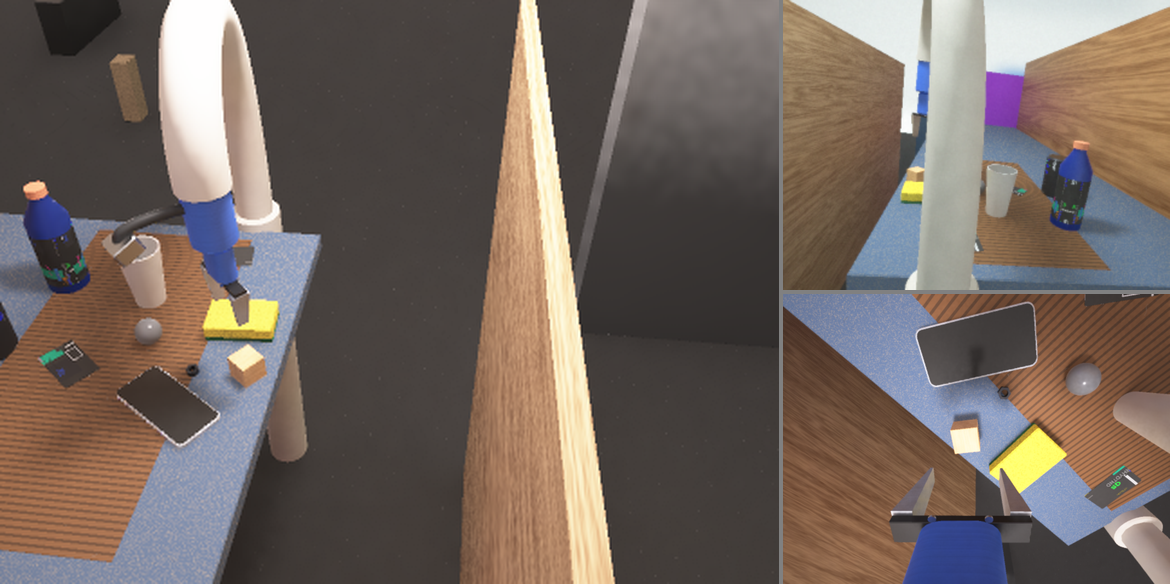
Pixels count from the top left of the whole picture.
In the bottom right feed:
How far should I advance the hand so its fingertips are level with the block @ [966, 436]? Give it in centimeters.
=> 8.5 cm.
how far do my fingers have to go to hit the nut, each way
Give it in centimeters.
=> It's 5.2 cm to the right, 5.5 cm up and 11.5 cm forward.
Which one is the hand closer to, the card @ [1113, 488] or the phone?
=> The phone is nearer.
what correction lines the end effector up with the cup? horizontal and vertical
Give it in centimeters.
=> 20.7 cm to the right and 4.0 cm up should do it.
